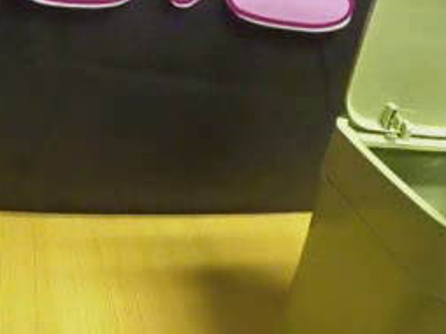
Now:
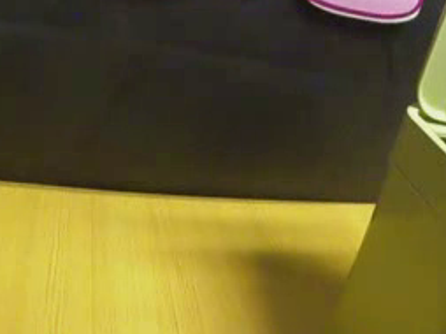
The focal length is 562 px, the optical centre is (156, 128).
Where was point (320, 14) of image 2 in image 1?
[248, 27]
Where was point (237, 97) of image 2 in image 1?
[169, 112]
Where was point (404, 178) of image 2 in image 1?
[336, 189]
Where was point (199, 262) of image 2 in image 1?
[143, 280]
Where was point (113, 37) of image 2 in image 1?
[40, 60]
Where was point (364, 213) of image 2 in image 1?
[302, 224]
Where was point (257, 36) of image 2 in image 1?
[185, 52]
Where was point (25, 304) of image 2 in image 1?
out of view
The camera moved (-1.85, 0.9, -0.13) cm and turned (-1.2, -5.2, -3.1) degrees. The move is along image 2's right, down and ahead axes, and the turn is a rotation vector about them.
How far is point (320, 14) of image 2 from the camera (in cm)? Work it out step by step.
Match in image 1: (248, 27)
Lens distortion: too large to triangulate
Depth ~ 57.9 cm
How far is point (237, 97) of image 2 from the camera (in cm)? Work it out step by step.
Match in image 1: (169, 112)
Lens distortion: too large to triangulate
Depth ~ 63.6 cm
